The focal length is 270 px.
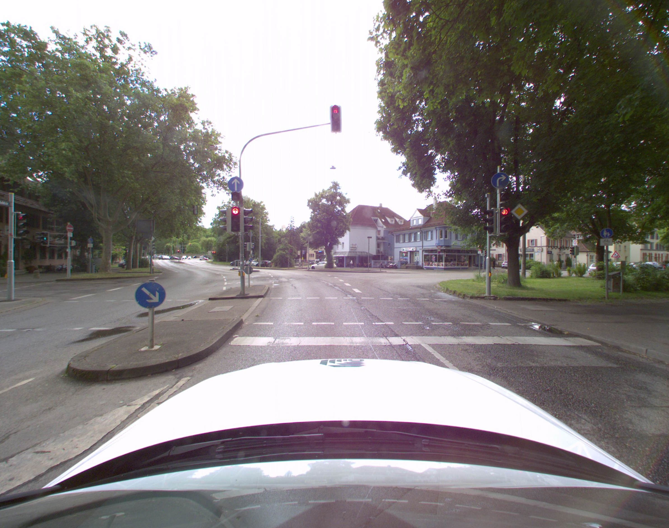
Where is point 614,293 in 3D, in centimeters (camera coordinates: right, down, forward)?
(1273, 129, 1215)

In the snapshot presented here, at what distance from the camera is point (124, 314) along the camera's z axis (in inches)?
310

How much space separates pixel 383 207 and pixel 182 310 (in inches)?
2451

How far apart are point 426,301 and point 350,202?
27.0 m

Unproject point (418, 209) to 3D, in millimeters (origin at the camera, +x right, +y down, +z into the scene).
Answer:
(15331, -9868, 48750)

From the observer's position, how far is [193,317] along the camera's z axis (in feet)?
23.1

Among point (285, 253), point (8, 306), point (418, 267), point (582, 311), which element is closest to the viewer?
point (582, 311)

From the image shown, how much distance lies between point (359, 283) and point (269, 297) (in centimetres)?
727

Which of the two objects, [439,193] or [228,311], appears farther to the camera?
[439,193]

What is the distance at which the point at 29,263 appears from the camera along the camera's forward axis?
27.1 m

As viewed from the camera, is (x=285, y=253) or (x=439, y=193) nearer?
(x=439, y=193)

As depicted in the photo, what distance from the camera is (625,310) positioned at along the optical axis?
8.26m

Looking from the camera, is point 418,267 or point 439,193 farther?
point 418,267

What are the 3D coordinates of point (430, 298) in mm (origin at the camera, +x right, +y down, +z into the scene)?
(3748, 1304, 10579)

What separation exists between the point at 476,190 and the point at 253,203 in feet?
214

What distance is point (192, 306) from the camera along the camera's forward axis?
30.7 ft

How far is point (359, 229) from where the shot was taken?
57.3 metres

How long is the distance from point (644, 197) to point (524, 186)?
34.6ft

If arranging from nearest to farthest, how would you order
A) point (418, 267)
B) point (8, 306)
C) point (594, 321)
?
point (594, 321)
point (8, 306)
point (418, 267)

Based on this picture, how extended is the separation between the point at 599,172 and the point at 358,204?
184 ft

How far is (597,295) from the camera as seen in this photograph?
11.6 metres

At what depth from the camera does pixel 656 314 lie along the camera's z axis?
7711 millimetres

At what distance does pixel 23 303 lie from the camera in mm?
10055
